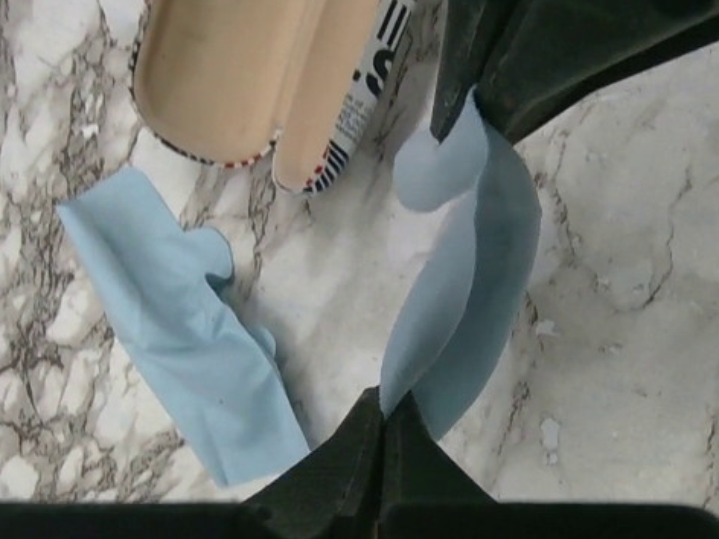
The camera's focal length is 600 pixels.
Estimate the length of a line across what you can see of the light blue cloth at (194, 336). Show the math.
True size: about 15.1 cm
Edges: (117, 174), (260, 475)
Size in pixels = sqrt((260 - 117)^2 + (475 - 174)^2) = 333 px
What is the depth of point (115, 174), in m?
0.270
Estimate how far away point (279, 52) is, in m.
0.248
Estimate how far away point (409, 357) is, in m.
0.128
